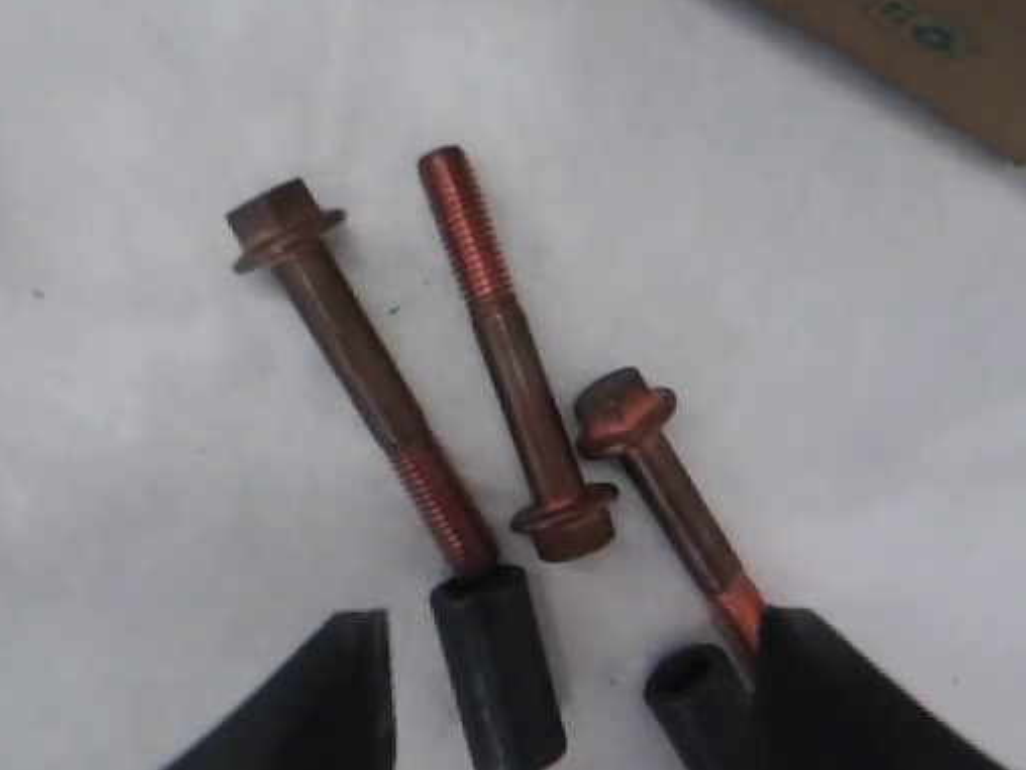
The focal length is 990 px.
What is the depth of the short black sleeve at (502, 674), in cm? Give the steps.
True span ≈ 1.7 cm
Edges: (453, 687), (549, 663)
Span in the image = √((549 − 453)² + (687 − 663)²) = 99 px
Distance = focal length × true span ÷ span in the image = 990 × 1.7 ÷ 99 = 17.0 cm
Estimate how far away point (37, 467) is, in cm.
16.6
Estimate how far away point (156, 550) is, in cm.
17.2
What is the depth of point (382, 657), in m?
0.113
